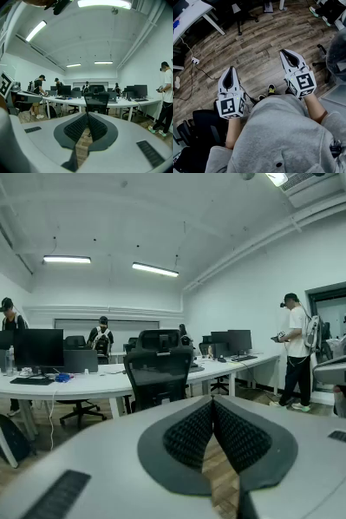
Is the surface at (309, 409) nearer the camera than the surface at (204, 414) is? nope
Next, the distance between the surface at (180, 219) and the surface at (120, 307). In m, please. Roughly 2.99 m in a straight line.
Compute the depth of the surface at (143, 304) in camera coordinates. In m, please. 4.35 m or so.
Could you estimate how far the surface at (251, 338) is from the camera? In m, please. Estimated at 2.11 m.
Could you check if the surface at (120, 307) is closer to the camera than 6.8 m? yep
